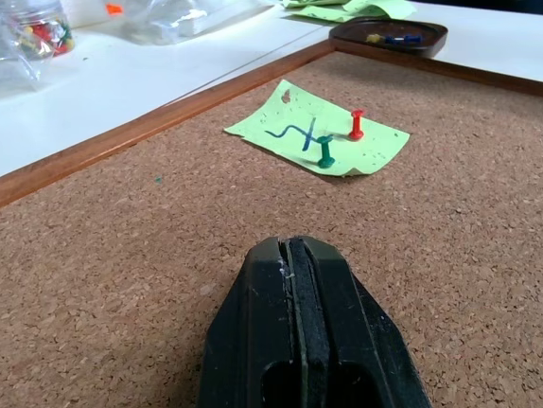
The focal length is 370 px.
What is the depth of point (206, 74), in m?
0.284
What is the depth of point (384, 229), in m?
0.132
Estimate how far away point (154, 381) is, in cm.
9.2
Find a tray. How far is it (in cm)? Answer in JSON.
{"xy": [390, 33], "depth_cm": 32.4}
